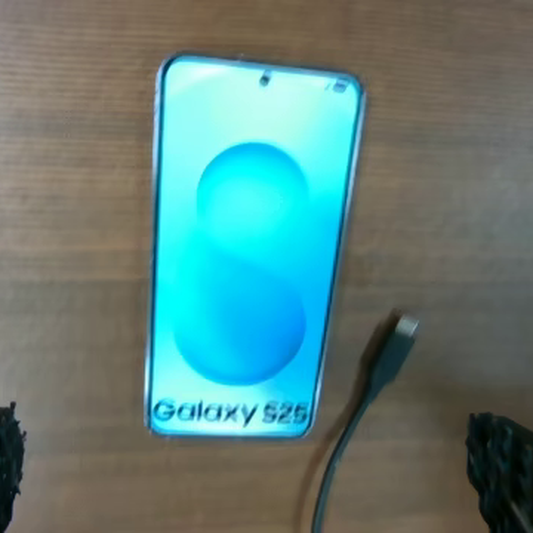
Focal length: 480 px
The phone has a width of 2.7 inches.
